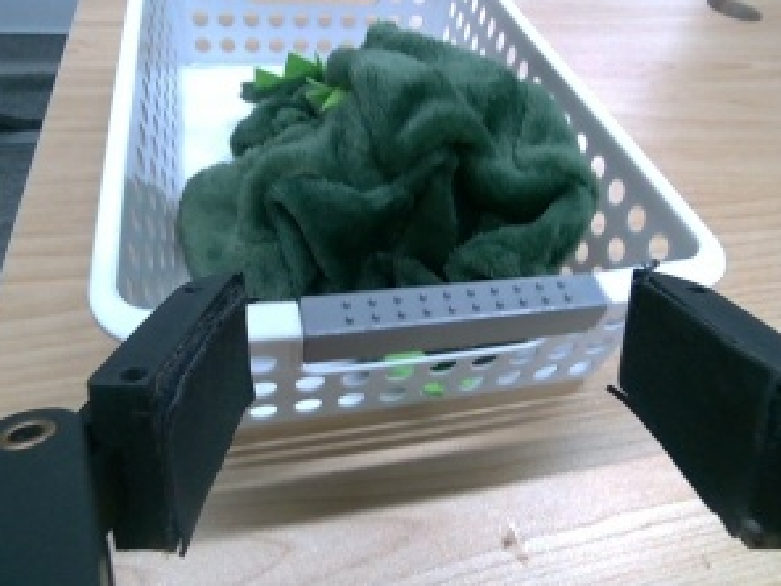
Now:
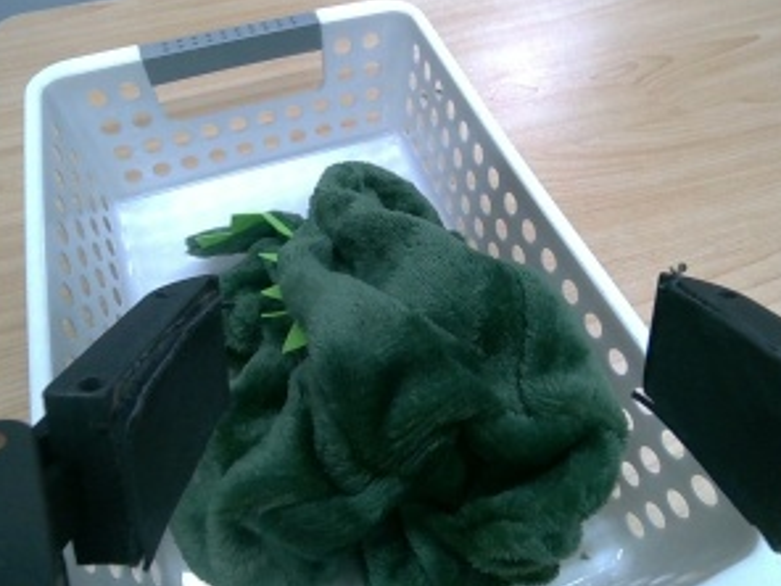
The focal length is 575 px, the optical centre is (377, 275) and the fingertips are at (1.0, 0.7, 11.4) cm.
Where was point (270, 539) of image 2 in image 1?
[287, 217]
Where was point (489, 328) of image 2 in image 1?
[494, 109]
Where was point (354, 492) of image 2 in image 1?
[366, 188]
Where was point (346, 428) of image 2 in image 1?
[371, 126]
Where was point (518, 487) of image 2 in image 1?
[503, 226]
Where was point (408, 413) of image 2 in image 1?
[422, 125]
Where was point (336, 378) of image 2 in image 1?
[370, 85]
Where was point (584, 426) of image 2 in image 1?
[563, 178]
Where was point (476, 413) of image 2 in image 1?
[475, 140]
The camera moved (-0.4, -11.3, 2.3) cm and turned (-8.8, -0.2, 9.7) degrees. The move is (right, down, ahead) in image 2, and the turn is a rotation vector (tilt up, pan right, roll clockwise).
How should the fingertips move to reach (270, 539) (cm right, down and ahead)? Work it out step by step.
Same point in image 1: (287, 217)
Lens distortion: small
With the camera's turn undone = (287, 217) rotated by (8.8, 0.2, -9.7) degrees = (270, 143)
Shift in y = 143 - 539 = -396 px
Pixels from centre = 143 - 275 = -132 px
Depth = (focal length * move down - pixels from centre * move ahead) / shift = (575 * (-11.3) - (-132) * 2.3) / (-396) = (-6497.5 - (-303.6)) / (-396) = -6193.9 / (-396) = 15.6 cm
Right of the camera = (x - centre x) * depth / focal length = (270 - 377) * 15.6 / 575 = -2.9 cm
Down from the camera = (y - centre y) * depth / focal length = (539 - 275) * 15.6 / 575 = 7.2 cm
From the fingertips = (right, down, depth) - fingertips = (-2.9, 7.2, 15.6) - (1.0, 0.7, 11.4) = (-3.9, 6.5, 4.2) cm
Between the fingers? no
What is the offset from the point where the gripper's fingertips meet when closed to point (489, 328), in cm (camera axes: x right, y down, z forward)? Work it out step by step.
Same point in image 1: (494, 109)
Lens distortion: small
With the camera's turn undone = (494, 109) rotated by (8.8, 0.2, -9.7) degrees = (464, -11)
Shift in y = -11 - 328 = -339 px
Pixels from centre = -11 - 275 = -286 px
Depth = (focal length * move down - pixels from centre * move ahead) / shift = (575 * (-11.3) - (-286) * 2.3) / (-339) = (-6497.5 - (-657.8)) / (-339) = -5839.7 / (-339) = 17.2 cm
Right of the camera = (x - centre x) * depth / focal length = (489 - 377) * 17.2 / 575 = 3.4 cm
Down from the camera = (y - centre y) * depth / focal length = (328 - 275) * 17.2 / 575 = 1.6 cm
From the fingertips = (right, down, depth) - fingertips = (3.4, 1.6, 17.2) - (1.0, 0.7, 11.4) = (2.4, 0.9, 5.8) cm
Between the fingers? no
